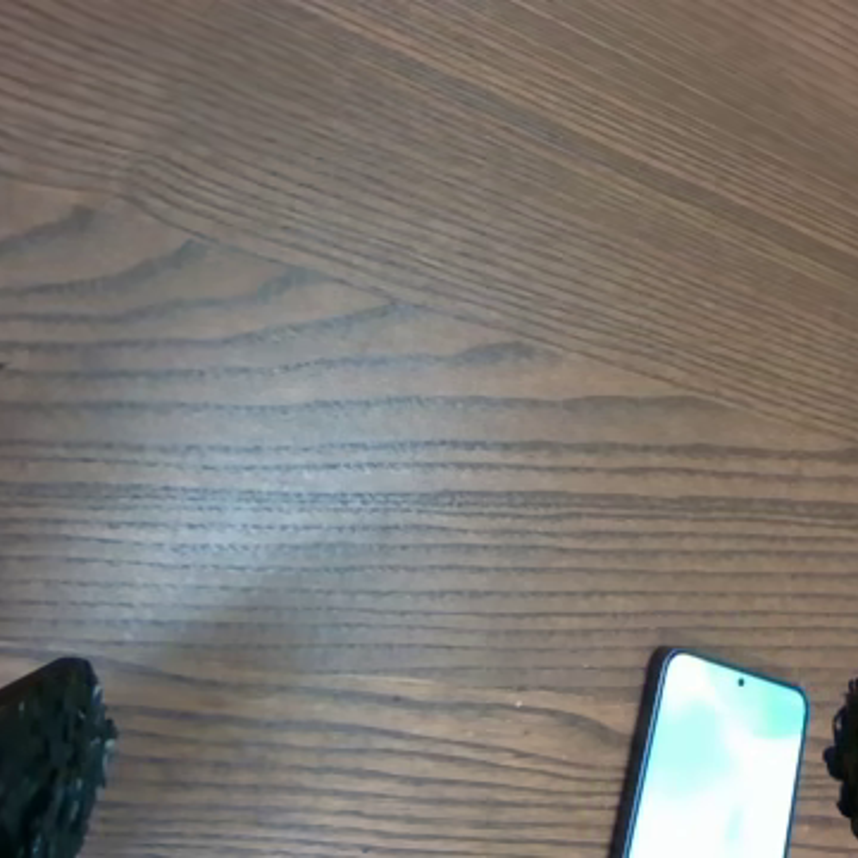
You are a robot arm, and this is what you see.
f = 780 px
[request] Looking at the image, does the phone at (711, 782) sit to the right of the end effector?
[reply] yes
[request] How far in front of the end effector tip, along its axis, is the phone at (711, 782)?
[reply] Looks like 5 in.
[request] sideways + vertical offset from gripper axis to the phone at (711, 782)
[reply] It's 3 in to the right and 7 in down.
